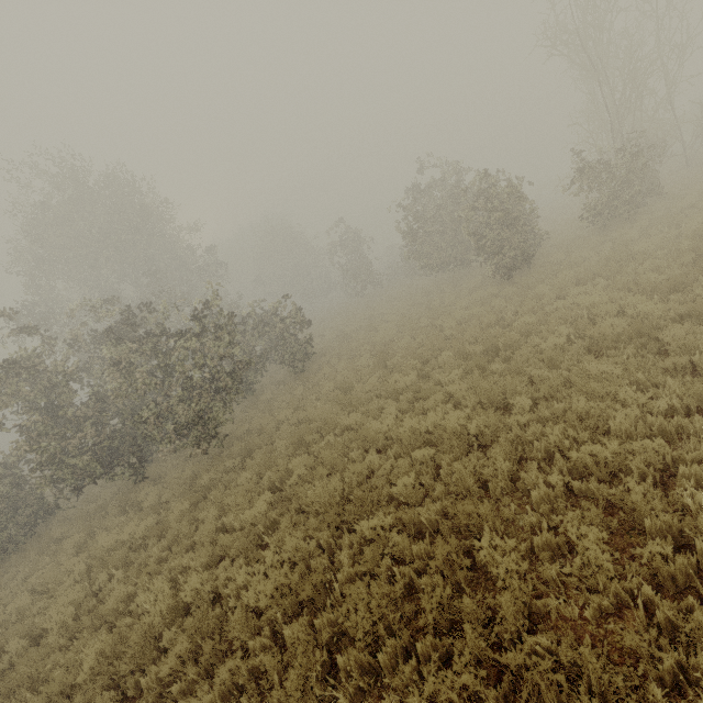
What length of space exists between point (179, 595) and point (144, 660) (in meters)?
1.01

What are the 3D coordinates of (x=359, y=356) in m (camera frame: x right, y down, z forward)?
(0.40, 0.24, 16.92)

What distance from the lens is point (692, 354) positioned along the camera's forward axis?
6.32 m

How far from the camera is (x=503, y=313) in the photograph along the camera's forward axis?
12680mm

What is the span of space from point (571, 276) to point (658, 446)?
9.57m

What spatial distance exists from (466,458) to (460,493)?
0.66 m

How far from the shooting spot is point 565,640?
3373 millimetres

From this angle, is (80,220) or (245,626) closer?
(245,626)

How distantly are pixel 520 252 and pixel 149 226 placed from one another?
22212 mm

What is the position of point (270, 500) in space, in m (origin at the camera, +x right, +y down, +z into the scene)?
(-1.84, 3.39, 8.02)

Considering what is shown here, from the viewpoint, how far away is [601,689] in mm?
3061

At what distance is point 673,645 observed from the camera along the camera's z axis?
3.08 metres

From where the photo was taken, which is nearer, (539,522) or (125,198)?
(539,522)

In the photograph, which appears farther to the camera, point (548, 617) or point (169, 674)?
point (169, 674)

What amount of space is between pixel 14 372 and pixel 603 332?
16.7m

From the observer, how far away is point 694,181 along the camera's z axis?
17.0 m

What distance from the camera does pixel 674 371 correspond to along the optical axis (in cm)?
617

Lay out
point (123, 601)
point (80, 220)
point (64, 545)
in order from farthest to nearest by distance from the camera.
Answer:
1. point (80, 220)
2. point (64, 545)
3. point (123, 601)

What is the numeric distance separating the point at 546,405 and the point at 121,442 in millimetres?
14552

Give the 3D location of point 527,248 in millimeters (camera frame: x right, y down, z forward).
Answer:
(7676, -4472, 15305)

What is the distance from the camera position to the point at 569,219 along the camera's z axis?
859 inches

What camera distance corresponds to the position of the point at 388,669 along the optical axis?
3.97m

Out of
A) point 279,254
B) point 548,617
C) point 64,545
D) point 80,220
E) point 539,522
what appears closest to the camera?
point 548,617
